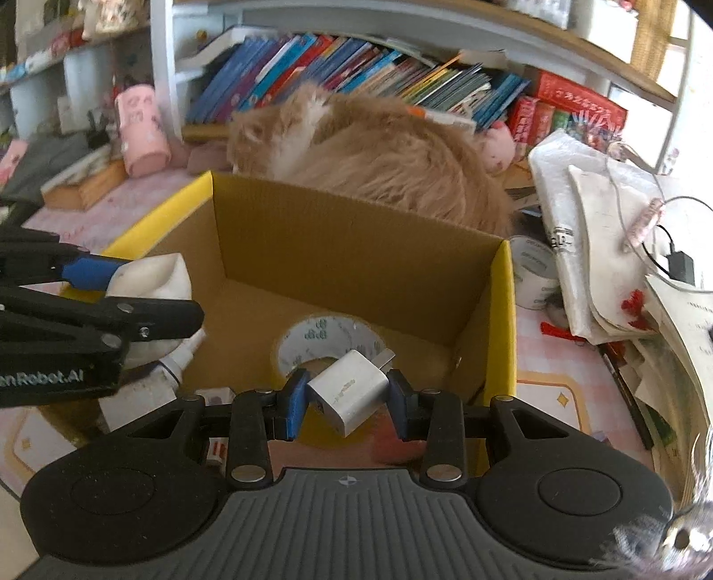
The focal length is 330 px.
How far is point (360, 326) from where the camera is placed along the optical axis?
0.782 ft

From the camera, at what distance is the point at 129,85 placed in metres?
0.613

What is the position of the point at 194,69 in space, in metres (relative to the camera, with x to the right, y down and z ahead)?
(-0.300, -0.452, 0.502)

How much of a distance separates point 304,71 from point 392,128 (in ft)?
0.949

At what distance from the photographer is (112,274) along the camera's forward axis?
0.472 ft

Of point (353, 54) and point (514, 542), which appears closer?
point (514, 542)

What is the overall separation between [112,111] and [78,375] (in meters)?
0.950

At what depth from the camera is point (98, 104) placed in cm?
63.3

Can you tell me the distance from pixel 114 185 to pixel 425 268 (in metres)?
0.553

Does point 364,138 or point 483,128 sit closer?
point 364,138

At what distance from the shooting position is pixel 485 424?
84 mm

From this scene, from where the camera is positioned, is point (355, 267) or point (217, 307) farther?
point (217, 307)

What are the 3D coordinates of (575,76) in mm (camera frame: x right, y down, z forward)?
(535, -511, 504)

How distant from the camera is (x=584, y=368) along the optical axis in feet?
0.898

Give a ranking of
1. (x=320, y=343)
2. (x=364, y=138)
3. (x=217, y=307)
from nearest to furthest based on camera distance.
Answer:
(x=320, y=343)
(x=217, y=307)
(x=364, y=138)

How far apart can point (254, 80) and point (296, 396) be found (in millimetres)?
627

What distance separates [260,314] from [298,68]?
1.533ft

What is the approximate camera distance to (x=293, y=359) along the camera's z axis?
0.213 meters

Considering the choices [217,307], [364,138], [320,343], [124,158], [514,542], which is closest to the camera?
[514,542]

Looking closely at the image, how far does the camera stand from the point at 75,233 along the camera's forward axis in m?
0.373

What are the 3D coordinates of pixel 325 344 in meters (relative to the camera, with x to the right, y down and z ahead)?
(-0.014, 0.033, 0.235)

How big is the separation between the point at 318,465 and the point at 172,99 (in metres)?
0.635

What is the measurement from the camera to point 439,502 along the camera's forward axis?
1.90 inches
